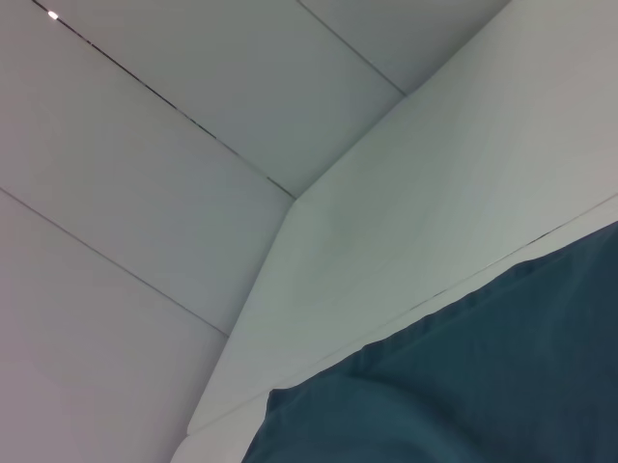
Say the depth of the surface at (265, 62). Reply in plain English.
Its depth is about 43.9 inches.
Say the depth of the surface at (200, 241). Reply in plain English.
Its depth is about 46.6 inches.
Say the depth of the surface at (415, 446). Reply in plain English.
Its depth is about 16.8 inches.
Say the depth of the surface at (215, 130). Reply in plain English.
Its depth is about 49.9 inches.
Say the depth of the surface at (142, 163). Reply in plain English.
Its depth is about 46.3 inches.
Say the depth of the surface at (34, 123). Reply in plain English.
Its depth is about 42.4 inches.
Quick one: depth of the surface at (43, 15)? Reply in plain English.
It's roughly 45.6 inches from the lens.
